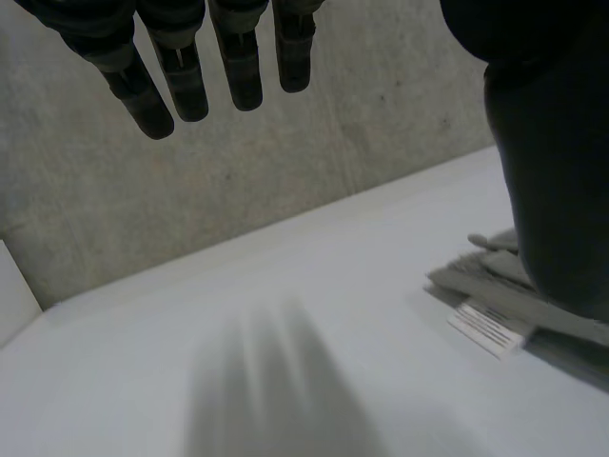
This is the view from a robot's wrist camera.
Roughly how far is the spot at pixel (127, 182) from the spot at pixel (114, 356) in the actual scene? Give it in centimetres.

32.3 cm.

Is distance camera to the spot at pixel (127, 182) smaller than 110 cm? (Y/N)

Y.

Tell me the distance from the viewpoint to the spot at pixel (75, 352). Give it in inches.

16.1 in.

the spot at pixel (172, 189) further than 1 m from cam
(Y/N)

N.

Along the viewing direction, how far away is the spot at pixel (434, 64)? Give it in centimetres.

68.4 cm.

